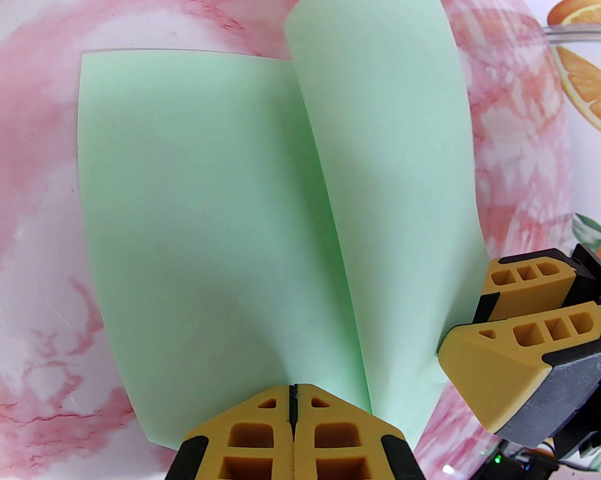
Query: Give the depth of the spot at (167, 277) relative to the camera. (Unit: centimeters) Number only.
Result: 7.1
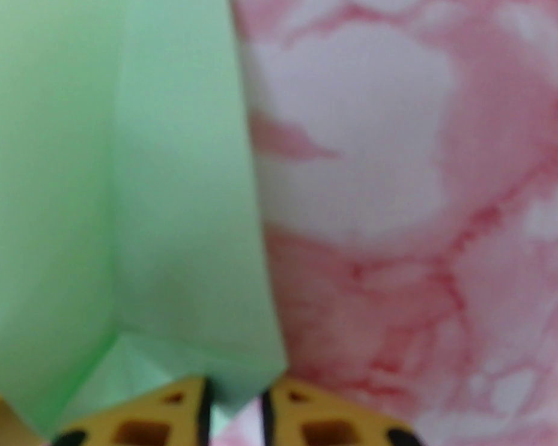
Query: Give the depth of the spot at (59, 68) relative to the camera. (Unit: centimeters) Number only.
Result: 7.8
